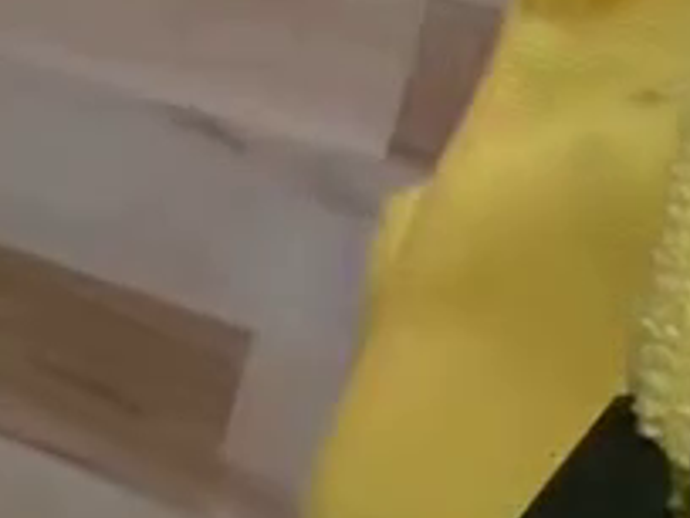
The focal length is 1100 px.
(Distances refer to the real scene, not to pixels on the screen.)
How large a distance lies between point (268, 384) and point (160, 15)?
9.2 cm

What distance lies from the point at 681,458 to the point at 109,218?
206mm

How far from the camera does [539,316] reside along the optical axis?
209 millimetres

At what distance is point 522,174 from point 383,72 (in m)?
0.05

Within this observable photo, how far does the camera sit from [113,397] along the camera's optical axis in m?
0.27

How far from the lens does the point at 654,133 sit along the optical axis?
0.20 m

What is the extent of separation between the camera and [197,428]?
25.8 cm

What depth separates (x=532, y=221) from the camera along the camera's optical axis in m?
0.21

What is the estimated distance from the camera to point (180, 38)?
0.885 feet

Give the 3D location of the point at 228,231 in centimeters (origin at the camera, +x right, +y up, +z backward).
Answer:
(-2.5, 0.6, -25.9)

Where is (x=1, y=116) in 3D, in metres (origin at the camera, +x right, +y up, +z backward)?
(-0.082, 0.035, -0.292)

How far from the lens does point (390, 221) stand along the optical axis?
0.24 m

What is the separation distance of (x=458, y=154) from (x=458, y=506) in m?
0.07

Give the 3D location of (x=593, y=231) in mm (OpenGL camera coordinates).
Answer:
(48, 5, -204)

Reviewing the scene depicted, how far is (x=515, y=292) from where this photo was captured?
212 mm

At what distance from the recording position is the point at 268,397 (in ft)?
0.82
